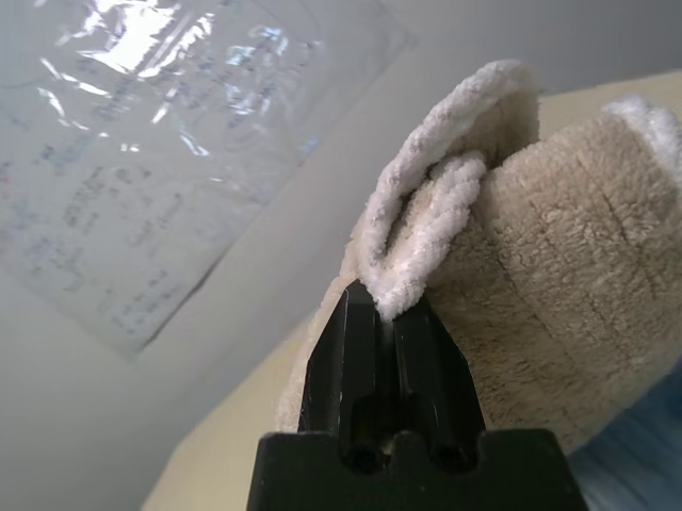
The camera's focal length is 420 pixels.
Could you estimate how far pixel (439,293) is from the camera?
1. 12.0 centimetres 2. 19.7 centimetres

1. 12.0 centimetres

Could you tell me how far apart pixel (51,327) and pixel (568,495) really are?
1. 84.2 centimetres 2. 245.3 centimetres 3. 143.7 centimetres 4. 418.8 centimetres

3. 143.7 centimetres

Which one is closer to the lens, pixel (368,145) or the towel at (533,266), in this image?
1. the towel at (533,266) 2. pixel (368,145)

1. the towel at (533,266)

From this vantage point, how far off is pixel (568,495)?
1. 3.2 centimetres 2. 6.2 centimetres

2. 6.2 centimetres

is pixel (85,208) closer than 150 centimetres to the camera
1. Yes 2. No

1. Yes

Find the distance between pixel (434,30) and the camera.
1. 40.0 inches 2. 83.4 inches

1. 40.0 inches

